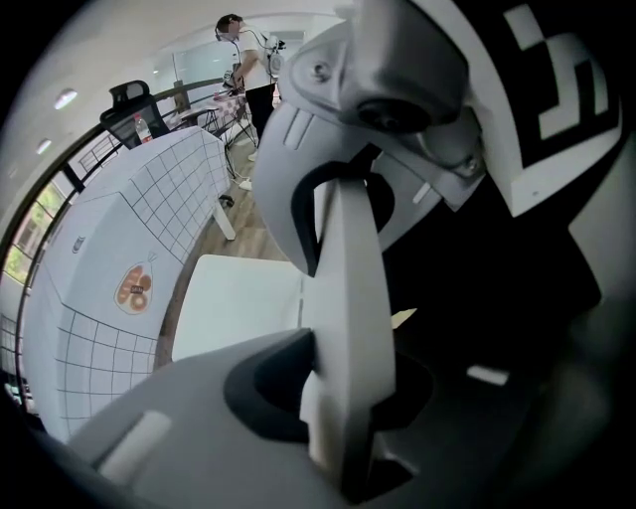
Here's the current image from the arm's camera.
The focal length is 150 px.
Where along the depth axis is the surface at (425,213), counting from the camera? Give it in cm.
That's 7.6 cm.
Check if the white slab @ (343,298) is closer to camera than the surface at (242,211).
yes
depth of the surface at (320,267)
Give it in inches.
4.1 in, roughly.
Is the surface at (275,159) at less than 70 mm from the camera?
yes
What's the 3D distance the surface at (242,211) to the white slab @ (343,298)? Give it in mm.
Best guess: 1283 mm.
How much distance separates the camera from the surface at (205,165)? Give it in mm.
I'd say 506 mm.
